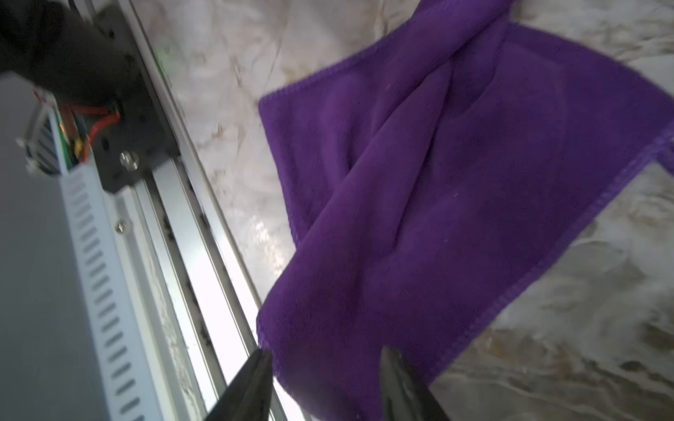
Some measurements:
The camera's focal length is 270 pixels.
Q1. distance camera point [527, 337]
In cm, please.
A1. Maybe 15.0cm.

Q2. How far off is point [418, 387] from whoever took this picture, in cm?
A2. Somewhere near 7.5cm.

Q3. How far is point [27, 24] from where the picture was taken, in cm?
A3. Close to 17.2cm.

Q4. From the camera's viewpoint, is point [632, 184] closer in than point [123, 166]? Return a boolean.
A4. True

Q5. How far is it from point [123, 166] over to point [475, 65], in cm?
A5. 27.6cm

